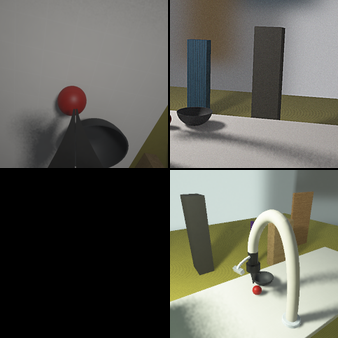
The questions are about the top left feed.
The lateral and vertical move bringing the gripper in line with the bowl is 7.6 centimeters right and 15.7 centimeters down.
Projected onto the approach axis, the distance from the fingertips to the bowl comes to 7.2 centimeters.
To line the gripper up with the ball, it needs to move 0.6 centimeters left.
The remaining forward travel before the fingers are even with the ball is 3.3 centimeters.
